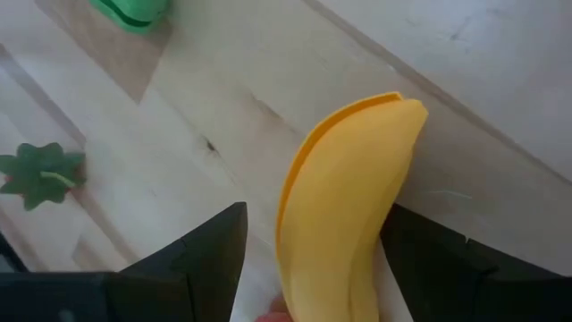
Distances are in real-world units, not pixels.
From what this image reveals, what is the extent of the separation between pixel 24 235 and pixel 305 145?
25.0cm

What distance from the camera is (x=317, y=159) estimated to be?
0.299ft

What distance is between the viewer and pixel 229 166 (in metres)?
0.13

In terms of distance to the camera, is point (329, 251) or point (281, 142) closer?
point (329, 251)

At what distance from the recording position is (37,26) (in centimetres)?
17.5

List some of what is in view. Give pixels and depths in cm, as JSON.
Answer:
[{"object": "yellow banana", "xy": [344, 206], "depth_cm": 8.8}]

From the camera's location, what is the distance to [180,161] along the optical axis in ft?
0.47

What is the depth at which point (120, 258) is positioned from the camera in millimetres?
177

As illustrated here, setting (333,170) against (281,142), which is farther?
(281,142)

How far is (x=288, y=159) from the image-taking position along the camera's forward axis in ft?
0.39

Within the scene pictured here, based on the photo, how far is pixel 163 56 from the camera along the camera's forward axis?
139 mm

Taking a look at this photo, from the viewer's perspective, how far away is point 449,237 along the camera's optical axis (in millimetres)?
74

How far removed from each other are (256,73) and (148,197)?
0.09 metres

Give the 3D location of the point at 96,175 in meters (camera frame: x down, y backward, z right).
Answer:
(0.008, -0.175, -0.116)

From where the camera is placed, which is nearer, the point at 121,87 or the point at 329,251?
the point at 329,251

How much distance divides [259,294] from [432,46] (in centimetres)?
12.4

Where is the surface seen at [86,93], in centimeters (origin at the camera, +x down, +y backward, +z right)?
(-4.0, -16.6, -11.6)

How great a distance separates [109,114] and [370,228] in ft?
0.50
